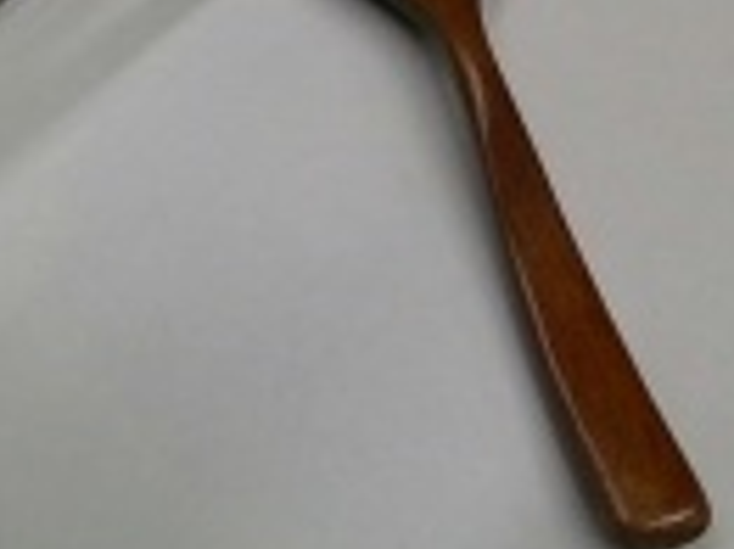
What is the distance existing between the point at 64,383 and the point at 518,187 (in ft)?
0.27

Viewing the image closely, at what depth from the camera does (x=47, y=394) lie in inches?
7.27

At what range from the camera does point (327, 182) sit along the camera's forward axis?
8.59 inches

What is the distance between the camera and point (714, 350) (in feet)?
0.67

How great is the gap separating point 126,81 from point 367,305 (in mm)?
68

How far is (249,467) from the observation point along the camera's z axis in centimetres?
18.1

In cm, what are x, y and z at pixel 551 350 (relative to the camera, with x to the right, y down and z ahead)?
(2.8, 1.2, 19.0)

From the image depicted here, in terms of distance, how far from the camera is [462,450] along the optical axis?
0.19 metres

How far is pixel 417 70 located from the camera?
239 mm

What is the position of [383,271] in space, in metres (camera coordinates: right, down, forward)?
(0.003, -0.001, 0.207)

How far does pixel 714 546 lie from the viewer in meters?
0.18

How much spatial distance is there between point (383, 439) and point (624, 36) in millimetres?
111

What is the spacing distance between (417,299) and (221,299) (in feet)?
0.11

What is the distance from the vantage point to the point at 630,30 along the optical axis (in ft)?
0.83

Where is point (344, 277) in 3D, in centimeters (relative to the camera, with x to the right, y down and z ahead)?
(-0.4, 0.0, 20.5)

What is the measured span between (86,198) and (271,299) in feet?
0.13

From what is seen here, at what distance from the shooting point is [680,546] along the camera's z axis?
7.11 inches
